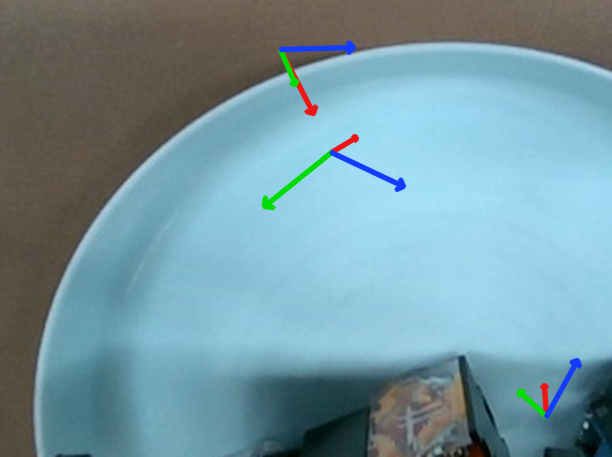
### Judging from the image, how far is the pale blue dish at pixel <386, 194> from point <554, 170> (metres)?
About 0.039m

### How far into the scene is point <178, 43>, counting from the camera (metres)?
About 0.171m

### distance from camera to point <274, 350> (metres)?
About 0.190m

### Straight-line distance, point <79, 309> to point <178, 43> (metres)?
About 0.063m

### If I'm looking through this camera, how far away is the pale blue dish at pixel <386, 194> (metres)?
About 0.175m

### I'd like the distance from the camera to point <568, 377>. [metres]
About 0.185m

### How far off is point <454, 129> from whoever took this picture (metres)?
About 0.168m

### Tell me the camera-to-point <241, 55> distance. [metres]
About 0.170m

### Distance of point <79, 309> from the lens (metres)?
About 0.175m

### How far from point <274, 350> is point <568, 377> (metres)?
About 0.073m

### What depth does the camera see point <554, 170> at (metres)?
About 0.169m

